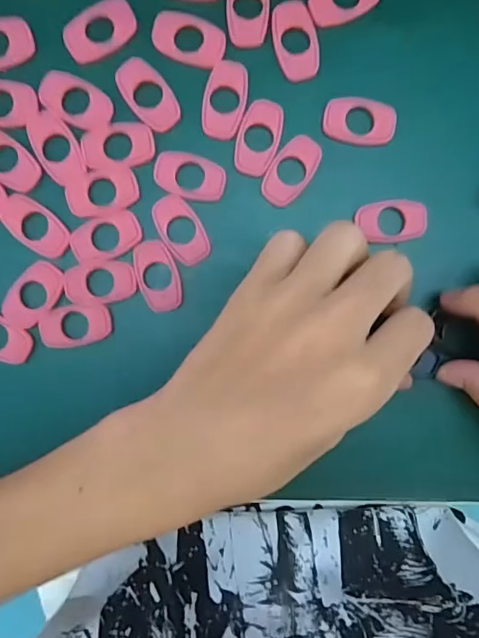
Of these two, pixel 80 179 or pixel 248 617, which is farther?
pixel 248 617

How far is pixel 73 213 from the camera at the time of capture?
9.06 inches

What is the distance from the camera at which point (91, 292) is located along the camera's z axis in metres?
0.235

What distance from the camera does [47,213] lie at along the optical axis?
23.2 centimetres

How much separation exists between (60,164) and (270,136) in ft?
0.313

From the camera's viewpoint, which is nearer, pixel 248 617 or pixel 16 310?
pixel 16 310

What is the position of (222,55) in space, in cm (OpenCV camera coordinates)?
(-0.7, -11.6, 22.8)

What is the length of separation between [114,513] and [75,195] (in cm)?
13.9

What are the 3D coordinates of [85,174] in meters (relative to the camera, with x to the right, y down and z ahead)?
(-0.069, -0.064, 0.231)

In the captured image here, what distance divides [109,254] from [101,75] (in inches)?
3.10

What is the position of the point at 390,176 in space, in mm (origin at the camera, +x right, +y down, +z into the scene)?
(73, -68, 244)

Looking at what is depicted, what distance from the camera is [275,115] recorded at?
23.0 cm

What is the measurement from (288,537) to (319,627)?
61 millimetres

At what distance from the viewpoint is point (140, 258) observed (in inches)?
9.15

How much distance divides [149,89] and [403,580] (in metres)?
0.315

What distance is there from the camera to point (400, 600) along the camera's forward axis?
292 mm

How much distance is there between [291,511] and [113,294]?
216 millimetres

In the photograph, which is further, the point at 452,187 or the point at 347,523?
the point at 347,523

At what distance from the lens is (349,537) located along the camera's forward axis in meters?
0.338

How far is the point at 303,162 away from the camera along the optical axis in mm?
230

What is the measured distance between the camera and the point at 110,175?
0.230 meters
